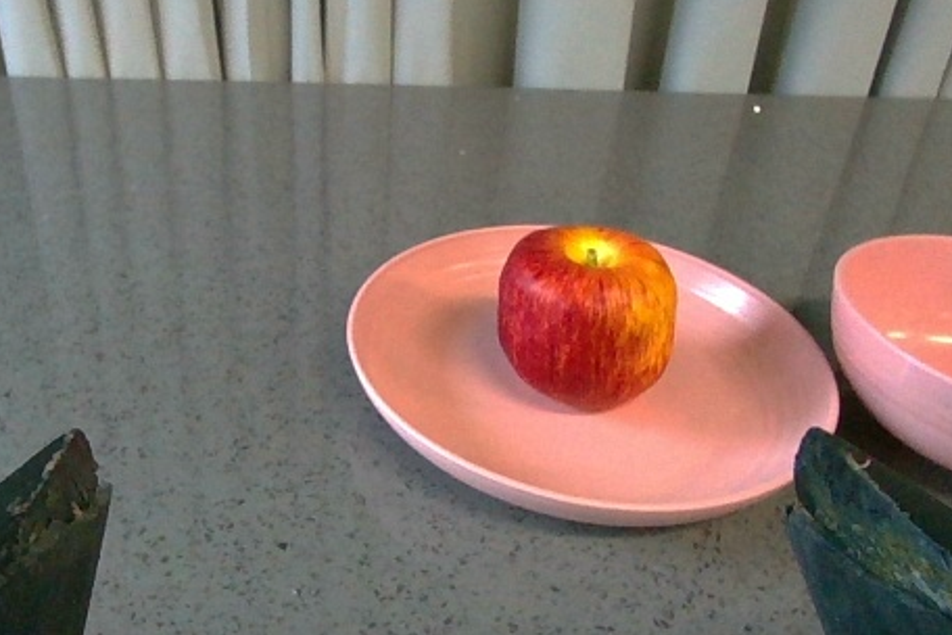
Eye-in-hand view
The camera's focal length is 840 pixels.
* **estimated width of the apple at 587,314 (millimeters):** 67
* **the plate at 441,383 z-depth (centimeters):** 35.0
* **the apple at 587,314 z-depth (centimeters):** 30.4
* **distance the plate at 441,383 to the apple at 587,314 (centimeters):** 7.4
